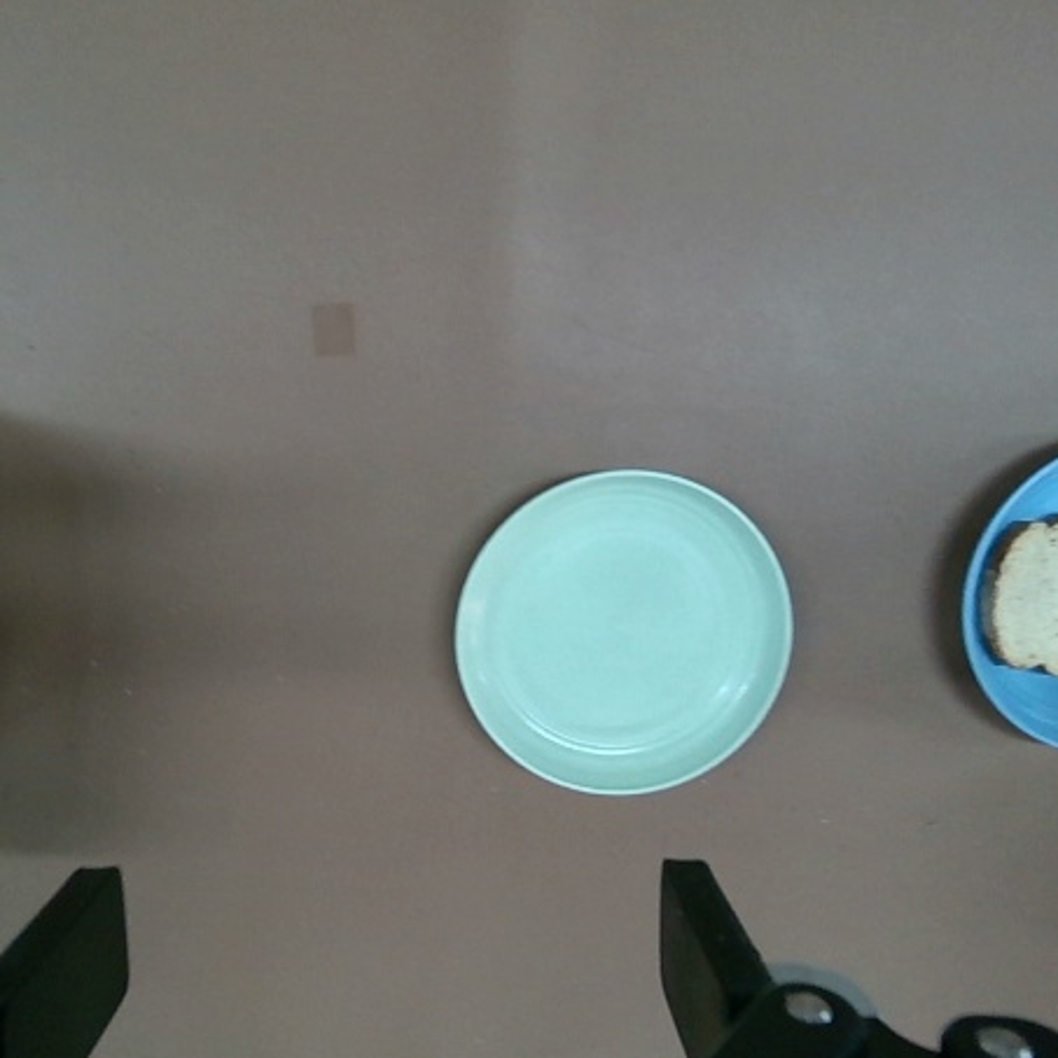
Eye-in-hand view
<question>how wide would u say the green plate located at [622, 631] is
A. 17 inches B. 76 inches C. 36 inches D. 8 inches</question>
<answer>D. 8 inches</answer>
